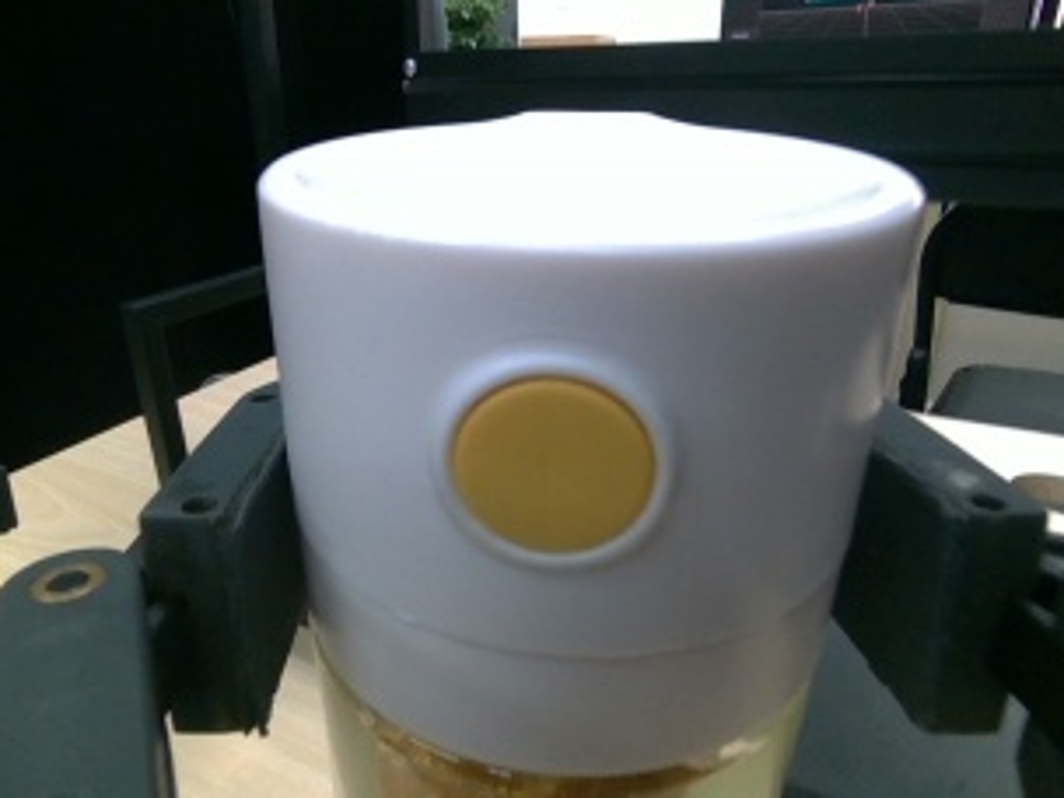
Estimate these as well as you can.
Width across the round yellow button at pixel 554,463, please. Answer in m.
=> 0.014 meters
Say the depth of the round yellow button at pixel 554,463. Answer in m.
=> 0.053 meters
